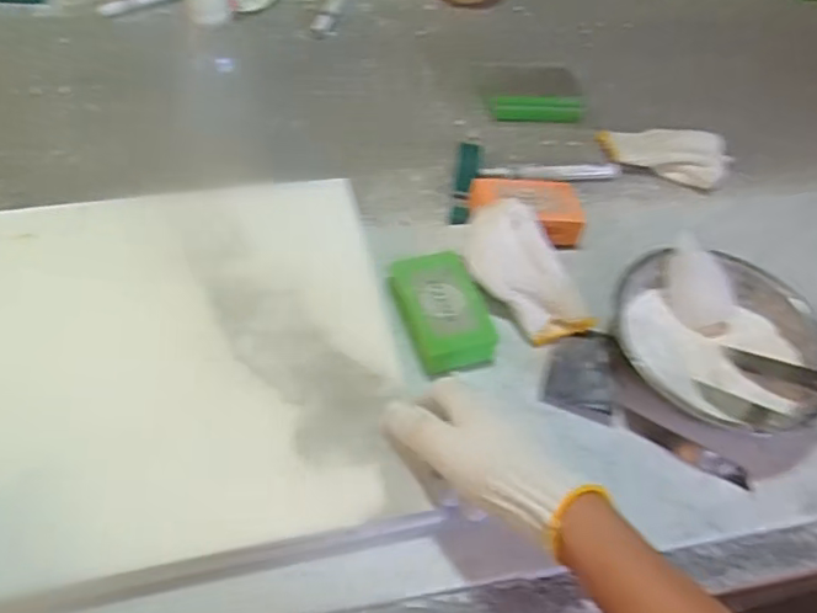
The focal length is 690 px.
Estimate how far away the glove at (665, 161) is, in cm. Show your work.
Edges: (596, 134), (729, 166)
Real size ≈ 14.3 cm
Apparent size = √((729 − 596)² + (166 − 134)²) = 137 px
Distance = focal length × real size / apparent size = 690 × 14.3 / 137 = 72.0 cm
